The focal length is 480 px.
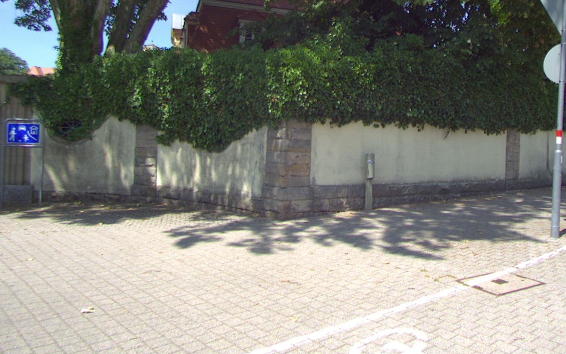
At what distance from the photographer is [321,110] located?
8.69 meters

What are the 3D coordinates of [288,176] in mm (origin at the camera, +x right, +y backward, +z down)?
(111, -8588, -16)

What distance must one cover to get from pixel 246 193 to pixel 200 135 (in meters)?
1.75

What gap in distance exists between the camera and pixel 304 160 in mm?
8731

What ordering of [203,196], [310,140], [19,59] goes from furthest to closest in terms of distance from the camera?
1. [19,59]
2. [203,196]
3. [310,140]

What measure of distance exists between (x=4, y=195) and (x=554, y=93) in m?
14.1

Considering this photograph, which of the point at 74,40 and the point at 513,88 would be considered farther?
the point at 74,40

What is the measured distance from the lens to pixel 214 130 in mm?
9986

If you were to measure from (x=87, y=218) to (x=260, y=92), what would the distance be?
384cm

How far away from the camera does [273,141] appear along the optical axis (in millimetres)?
8776

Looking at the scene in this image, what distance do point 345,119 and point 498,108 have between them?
4.32 meters

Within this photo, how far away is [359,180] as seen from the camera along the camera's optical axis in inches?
371

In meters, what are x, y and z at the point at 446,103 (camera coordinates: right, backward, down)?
(3.55, -10.06, -1.53)

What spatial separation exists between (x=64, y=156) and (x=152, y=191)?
2363 mm

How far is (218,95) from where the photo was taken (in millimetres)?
9783

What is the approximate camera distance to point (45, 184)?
11701 millimetres

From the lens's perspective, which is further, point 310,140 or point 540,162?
point 540,162

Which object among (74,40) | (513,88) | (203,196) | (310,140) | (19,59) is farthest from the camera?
(19,59)

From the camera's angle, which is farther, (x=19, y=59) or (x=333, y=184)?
(x=19, y=59)

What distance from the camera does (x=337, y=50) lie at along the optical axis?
908cm

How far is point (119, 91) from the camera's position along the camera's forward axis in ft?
36.3

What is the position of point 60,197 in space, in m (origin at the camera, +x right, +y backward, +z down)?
(-5.18, -11.67, 0.45)

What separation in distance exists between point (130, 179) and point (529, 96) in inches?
391
